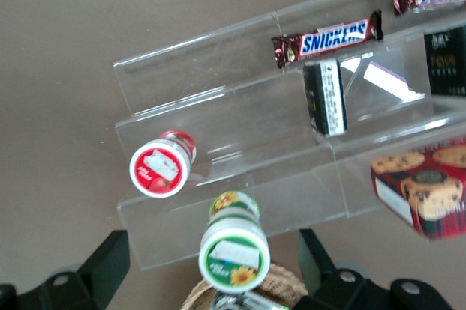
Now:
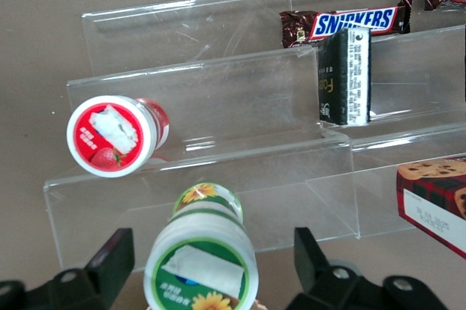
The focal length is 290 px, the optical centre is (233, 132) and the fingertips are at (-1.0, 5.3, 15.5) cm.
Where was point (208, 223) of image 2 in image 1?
[234, 225]
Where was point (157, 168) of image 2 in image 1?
[193, 184]
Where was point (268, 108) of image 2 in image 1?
[270, 123]
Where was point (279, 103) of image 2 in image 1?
[278, 118]
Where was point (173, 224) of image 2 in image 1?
[212, 227]
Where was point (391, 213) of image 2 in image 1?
[371, 195]
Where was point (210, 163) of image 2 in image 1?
[231, 176]
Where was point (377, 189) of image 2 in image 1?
[360, 175]
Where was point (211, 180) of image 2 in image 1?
[233, 186]
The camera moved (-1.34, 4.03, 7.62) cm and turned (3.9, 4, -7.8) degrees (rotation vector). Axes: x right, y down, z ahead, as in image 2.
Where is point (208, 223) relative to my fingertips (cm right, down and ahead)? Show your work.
Same point in image 1: (234, 225)
Lens distortion: small
Without the rotation = (234, 225) rotated by (-3.9, -4, 7.8) degrees = (199, 245)
Disparity in y = 245 - 223 = 22 px
Pixels from centre = 245 - 132 = 113 px
Depth = (focal length * move down - pixels from centre * move ahead) / disparity = (290 * 4.03 - 113 * 7.62) / 22 = (1168.7 - 861.06) / 22 = 307.64 / 22 = 14.0 cm
Right of the camera = (x - centre x) * depth / focal length = (208 - 233) * 14.0 / 290 = -1.2 cm
Down from the camera = (y - centre y) * depth / focal length = (223 - 132) * 14.0 / 290 = 4.4 cm
From the fingertips = (right, down, depth) - fingertips = (-1.2, 4.4, 14.0) - (-1.0, 5.3, 15.5) = (-0.2, -0.9, -1.5) cm
Is that point where the fingertips would close? maybe
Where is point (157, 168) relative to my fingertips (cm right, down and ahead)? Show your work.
Same point in image 1: (193, 184)
Lens distortion: small
Without the rotation = (193, 184) rotated by (-3.9, -4, 7.8) degrees = (163, 198)
Disparity in y = 198 - 168 = 30 px
Pixels from centre = 198 - 132 = 66 px
Depth = (focal length * move down - pixels from centre * move ahead) / disparity = (290 * 4.03 - 66 * 7.62) / 30 = (1168.7 - 502.92) / 30 = 665.78 / 30 = 22.2 cm
Right of the camera = (x - centre x) * depth / focal length = (157 - 233) * 22.2 / 290 = -5.8 cm
Down from the camera = (y - centre y) * depth / focal length = (168 - 132) * 22.2 / 290 = 2.8 cm
From the fingertips = (right, down, depth) - fingertips = (-5.8, 2.8, 22.2) - (-1.0, 5.3, 15.5) = (-4.8, -2.5, 6.7) cm
Is that point where the fingertips would close? no
